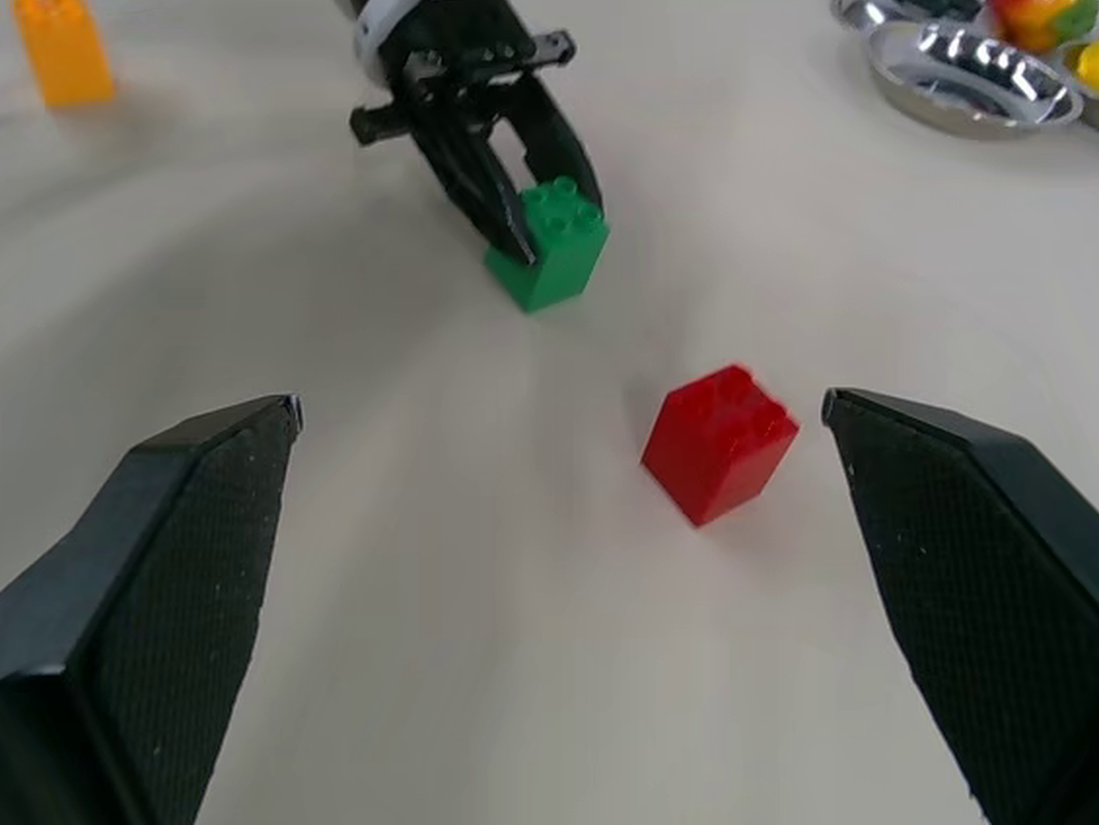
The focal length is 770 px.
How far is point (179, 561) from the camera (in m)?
0.07
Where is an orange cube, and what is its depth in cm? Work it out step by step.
Pixel: (61, 43)
Endpoints: (28, 58), (100, 35)
Size in pixels = sqrt((100 - 28)^2 + (58 - 35)^2) = 76 px
Actual size ≈ 3.1 cm
Depth = focal length * actual size / size in pixels = 770 * 3.1 / 76 = 31.4 cm
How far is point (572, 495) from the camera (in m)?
0.26
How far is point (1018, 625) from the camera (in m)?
0.07
